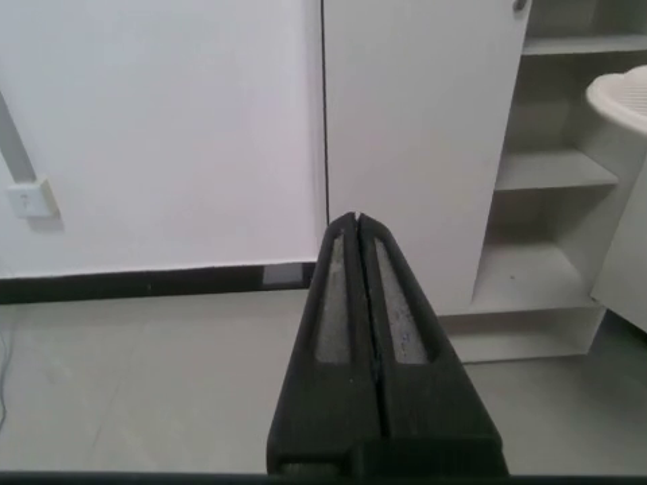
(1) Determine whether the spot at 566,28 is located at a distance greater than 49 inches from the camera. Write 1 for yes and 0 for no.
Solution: 0
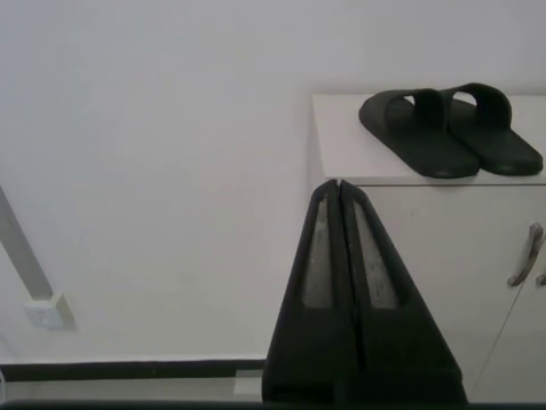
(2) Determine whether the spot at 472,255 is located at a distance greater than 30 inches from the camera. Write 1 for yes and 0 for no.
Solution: 0
